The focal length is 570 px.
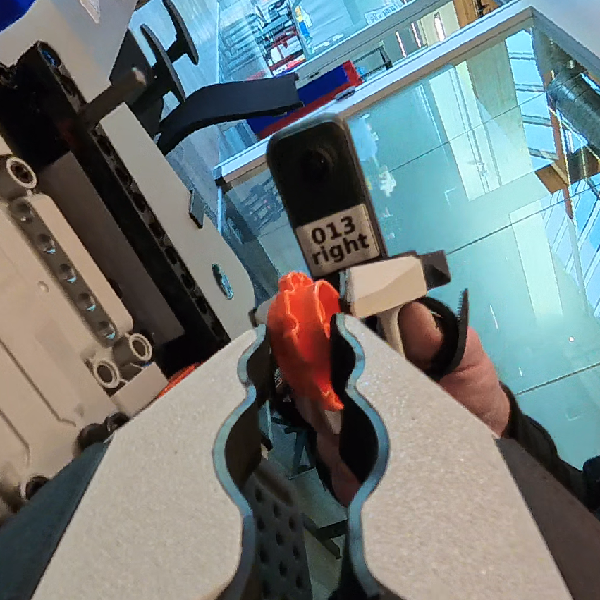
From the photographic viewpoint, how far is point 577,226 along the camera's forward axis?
3.49m

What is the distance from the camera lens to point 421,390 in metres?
0.10

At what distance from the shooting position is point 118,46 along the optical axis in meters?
1.68

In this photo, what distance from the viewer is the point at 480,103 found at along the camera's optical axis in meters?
3.86

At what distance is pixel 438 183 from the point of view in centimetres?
361.3

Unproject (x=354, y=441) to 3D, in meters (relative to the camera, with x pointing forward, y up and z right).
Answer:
(0.104, -0.028, 0.011)

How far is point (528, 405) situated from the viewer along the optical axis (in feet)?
9.66

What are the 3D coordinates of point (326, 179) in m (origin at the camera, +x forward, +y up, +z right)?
(0.310, 0.059, 0.015)

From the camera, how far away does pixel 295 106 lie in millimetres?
2132

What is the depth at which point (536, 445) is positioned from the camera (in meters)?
0.33

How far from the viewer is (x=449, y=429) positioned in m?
0.09
